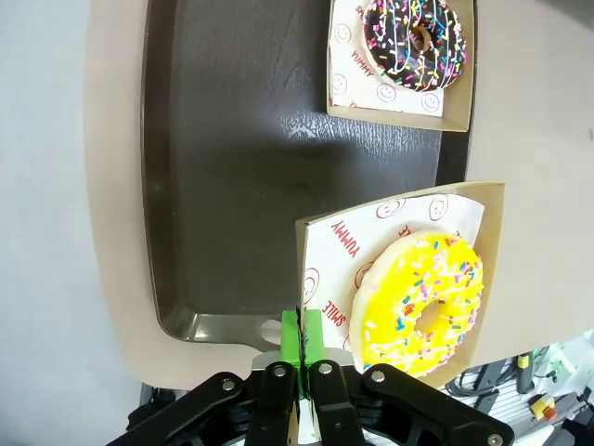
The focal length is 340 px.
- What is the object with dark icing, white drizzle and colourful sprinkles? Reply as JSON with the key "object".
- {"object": "donut"}
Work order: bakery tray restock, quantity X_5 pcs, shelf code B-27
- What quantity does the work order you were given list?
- X_5 pcs
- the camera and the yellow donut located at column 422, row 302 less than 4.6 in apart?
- no
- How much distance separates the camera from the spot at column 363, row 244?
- About 5.8 in from the camera.
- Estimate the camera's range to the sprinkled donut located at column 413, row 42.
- It's about 8.8 in away.
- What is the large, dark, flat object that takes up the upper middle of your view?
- It is a dark tray with raised edges.
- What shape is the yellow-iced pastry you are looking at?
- It is a round ring with a hole in the middle.
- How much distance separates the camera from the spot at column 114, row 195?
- Around 11.0 in.
